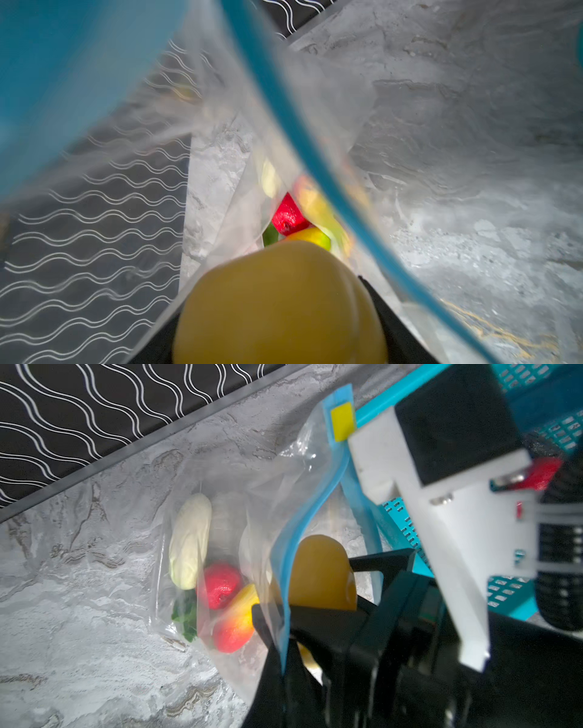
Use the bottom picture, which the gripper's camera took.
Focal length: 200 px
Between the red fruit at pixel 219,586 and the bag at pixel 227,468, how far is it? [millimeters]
182mm.
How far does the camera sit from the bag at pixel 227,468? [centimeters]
34.0cm.
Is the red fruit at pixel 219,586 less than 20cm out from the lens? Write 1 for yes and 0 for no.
0
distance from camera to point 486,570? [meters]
0.074m.
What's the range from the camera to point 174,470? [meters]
0.342m.
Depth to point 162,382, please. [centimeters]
31.8cm.
